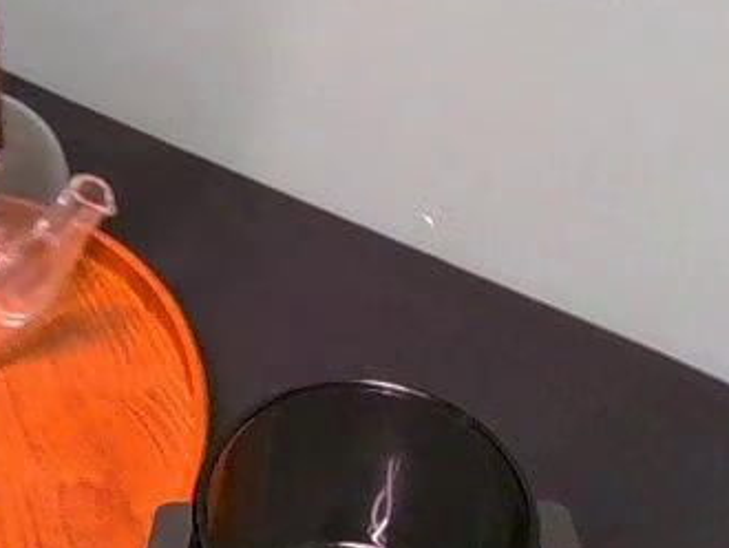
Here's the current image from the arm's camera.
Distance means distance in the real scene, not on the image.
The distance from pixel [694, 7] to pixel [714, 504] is 18.9 centimetres.
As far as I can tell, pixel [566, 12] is 36.9 centimetres from the camera.
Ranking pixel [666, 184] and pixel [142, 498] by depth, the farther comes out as pixel [666, 184].
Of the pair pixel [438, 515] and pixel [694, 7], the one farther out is pixel [694, 7].
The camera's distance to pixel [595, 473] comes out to 32.9 centimetres.
